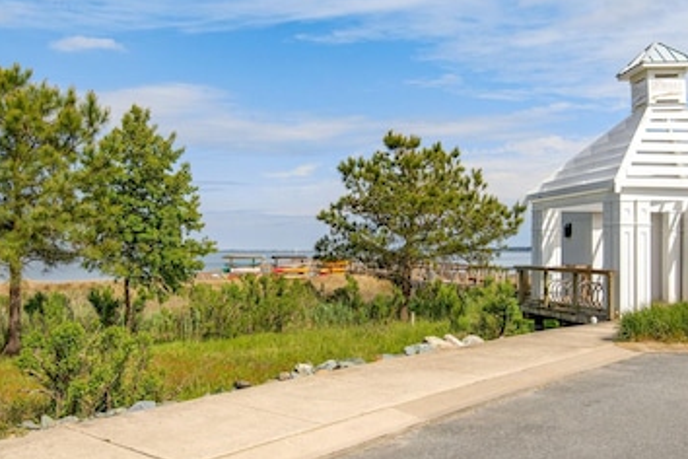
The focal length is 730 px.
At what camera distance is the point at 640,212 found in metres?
15.0

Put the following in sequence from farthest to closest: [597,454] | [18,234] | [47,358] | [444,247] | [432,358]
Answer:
[444,247], [18,234], [432,358], [47,358], [597,454]

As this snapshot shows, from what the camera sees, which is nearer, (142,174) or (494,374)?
(494,374)

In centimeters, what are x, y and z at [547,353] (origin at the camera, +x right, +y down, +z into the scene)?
(295, 180, 1066)

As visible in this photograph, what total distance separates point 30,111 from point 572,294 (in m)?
12.2

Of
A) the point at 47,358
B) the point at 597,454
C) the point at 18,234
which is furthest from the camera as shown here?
the point at 18,234

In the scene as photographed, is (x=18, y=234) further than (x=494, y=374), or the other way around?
(x=18, y=234)

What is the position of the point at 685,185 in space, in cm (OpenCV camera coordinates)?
(691, -87, 1504)

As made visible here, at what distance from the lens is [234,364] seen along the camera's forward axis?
11.1m

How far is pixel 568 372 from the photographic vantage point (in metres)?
9.24

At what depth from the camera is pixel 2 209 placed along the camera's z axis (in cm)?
1450

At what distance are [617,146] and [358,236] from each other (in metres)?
6.54

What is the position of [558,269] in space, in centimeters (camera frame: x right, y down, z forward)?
(488, 92, 1676)

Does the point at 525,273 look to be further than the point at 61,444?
Yes

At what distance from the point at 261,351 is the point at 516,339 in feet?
14.3

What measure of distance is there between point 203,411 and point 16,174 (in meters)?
9.60

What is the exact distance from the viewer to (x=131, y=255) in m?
16.0

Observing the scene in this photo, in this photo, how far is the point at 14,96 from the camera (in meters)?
14.3

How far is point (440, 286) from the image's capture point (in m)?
19.9

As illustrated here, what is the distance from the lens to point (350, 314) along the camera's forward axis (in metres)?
18.2

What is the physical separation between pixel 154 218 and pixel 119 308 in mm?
2710

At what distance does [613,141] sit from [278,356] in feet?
33.0

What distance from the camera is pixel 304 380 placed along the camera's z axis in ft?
28.1
